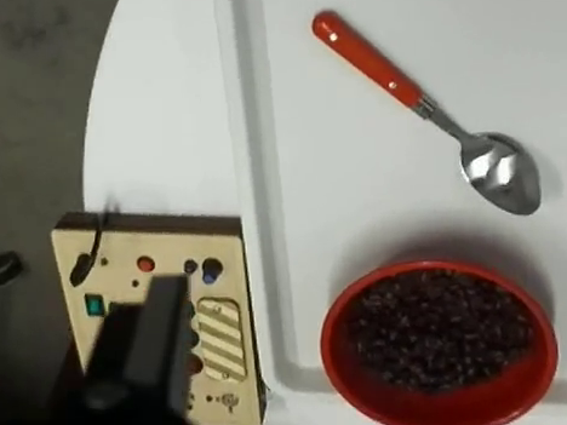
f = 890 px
Depth reading at the point at (x=12, y=230)? Answer in a sentence.

I'd say 186.2 cm.

From where this photo was taken, how far away is the point at (x=159, y=23)? Tell me briefly.

Depth: 63.9 cm.

What's the distance from my viewpoint to the point at (x=377, y=303)? Answer in a sentence.

I'd say 69.1 cm.

depth from camera for the point at (x=383, y=51)
Tell me briefly.

About 60.6 cm.

If I'm looking through this camera, how far away is the point at (x=547, y=240)? Answer in a sentence.

It's roughly 65.4 cm from the lens.

